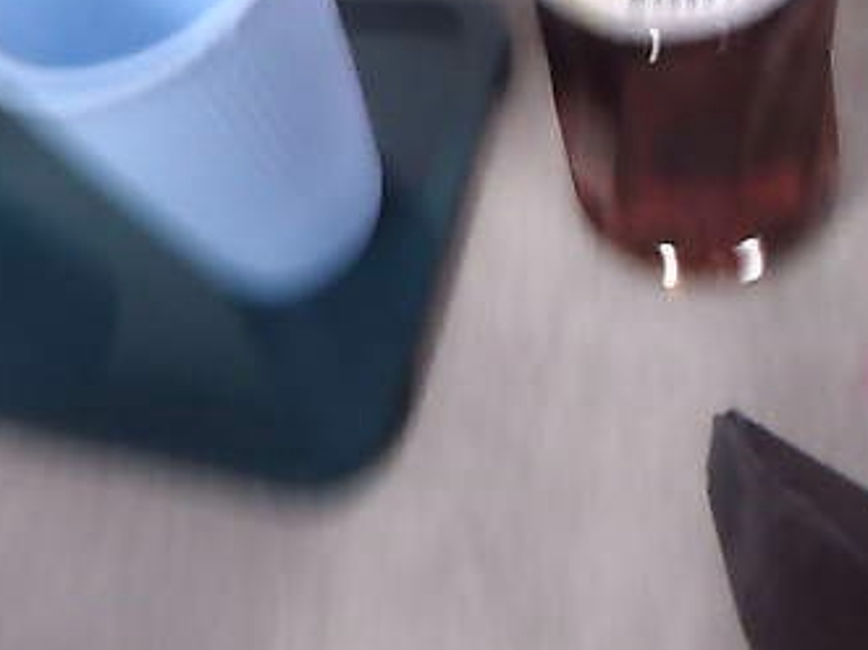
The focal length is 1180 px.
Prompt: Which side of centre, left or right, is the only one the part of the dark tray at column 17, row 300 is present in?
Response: Left.

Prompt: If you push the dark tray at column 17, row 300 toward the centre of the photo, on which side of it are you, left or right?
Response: Left.

